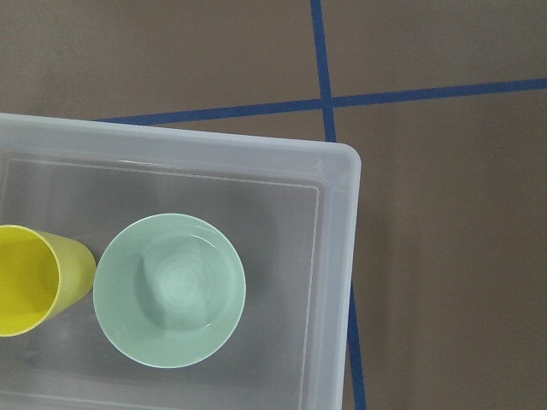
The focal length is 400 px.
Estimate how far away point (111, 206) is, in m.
0.366
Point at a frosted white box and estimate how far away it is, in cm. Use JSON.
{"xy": [342, 256], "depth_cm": 27.3}
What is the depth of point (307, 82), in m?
0.374
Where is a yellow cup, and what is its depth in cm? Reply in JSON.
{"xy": [33, 278], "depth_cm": 34.2}
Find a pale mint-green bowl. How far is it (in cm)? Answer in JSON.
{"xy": [170, 291], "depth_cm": 35.8}
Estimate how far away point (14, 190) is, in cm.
36.7
